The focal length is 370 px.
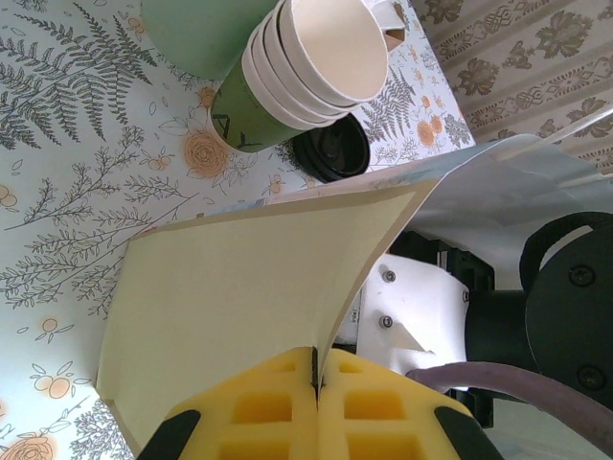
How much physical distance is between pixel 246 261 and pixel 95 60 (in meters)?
0.254

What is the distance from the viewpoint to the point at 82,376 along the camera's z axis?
10.15 inches

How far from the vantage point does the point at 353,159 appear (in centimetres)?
42.2

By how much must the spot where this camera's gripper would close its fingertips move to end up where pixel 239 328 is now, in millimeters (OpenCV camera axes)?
(-28, 3, 48)

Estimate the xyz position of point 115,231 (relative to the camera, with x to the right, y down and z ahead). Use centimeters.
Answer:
(-14.9, 0.1, 28.5)

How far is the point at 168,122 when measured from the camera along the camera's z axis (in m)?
0.325

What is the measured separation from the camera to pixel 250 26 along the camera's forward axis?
0.283 meters

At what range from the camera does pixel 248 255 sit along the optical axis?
150 mm

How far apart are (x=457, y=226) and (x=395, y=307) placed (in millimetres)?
64

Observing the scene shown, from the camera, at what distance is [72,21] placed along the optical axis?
0.290 meters

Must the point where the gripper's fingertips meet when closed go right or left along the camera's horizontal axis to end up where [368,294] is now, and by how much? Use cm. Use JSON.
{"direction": "right", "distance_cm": 2.3}

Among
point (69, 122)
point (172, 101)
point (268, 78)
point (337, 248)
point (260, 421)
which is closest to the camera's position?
point (260, 421)

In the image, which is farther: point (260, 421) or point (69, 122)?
point (69, 122)

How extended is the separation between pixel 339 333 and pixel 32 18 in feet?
1.046

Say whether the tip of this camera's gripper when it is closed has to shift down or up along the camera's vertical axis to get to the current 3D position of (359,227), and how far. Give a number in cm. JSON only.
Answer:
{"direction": "up", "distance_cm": 3.5}

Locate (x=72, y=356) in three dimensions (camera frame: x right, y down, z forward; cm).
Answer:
(-16.5, 8.8, 25.6)

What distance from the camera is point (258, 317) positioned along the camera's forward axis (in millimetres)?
135

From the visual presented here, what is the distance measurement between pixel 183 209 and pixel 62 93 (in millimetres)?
123

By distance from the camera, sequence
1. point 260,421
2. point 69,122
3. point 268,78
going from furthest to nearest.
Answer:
point 69,122, point 268,78, point 260,421

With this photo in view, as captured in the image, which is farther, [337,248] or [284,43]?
[284,43]

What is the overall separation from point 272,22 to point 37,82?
18.0 cm

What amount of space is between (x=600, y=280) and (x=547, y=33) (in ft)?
2.118

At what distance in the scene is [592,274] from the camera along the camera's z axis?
0.327ft

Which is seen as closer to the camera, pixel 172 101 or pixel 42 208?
pixel 42 208

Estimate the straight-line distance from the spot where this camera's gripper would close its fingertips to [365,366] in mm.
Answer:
18

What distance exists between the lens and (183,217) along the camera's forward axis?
1.049 ft

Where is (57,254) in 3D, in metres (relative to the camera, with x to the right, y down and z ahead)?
(-0.177, 0.017, 0.260)
